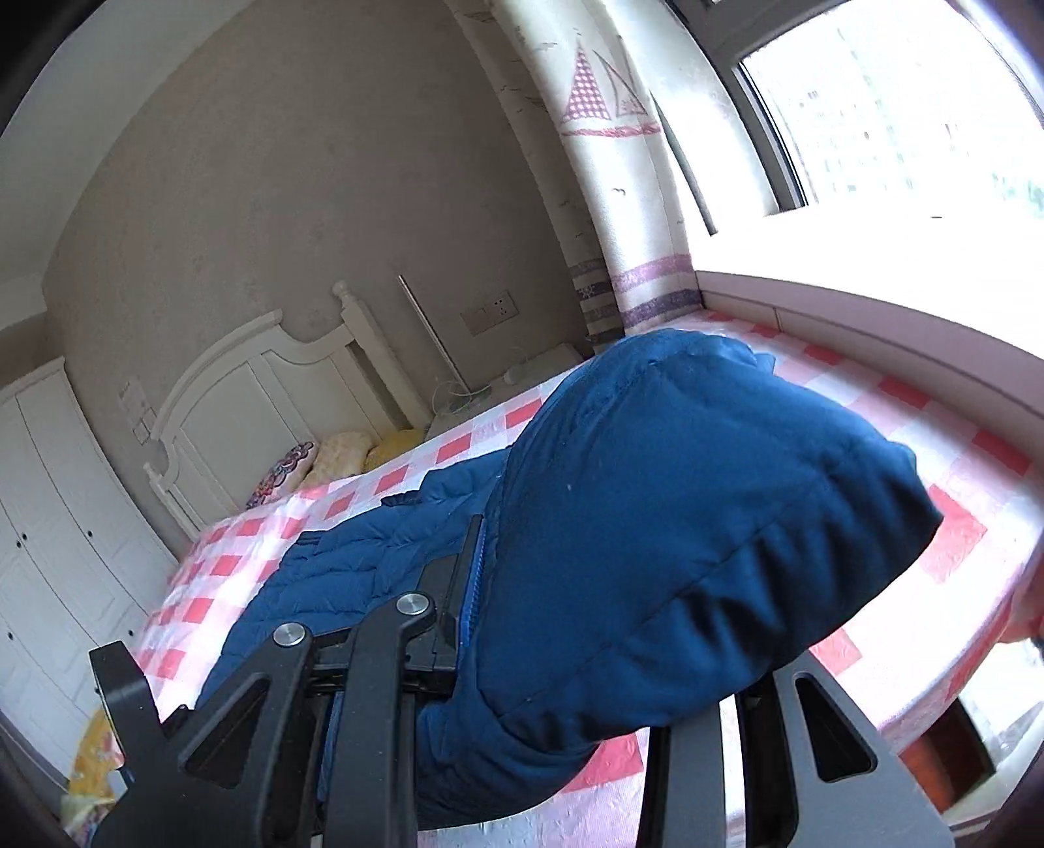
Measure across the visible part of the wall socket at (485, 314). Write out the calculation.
Physical size ≈ 17.3 cm
Opposite edges: (466, 324), (513, 301)
Size in pixels = √((513 − 466)² + (324 − 301)²) = 52 px
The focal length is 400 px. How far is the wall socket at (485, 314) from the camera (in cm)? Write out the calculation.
Distance = focal length × physical size ÷ size in pixels = 400 × 17.3 ÷ 52 = 133.1 cm
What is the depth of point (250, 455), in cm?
139.0
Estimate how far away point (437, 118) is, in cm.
100.1
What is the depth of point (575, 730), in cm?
5.1
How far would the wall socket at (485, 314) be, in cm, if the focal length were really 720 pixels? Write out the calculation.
Distance = focal length × physical size ÷ size in pixels = 720 × 17.3 ÷ 52 = 239.5 cm
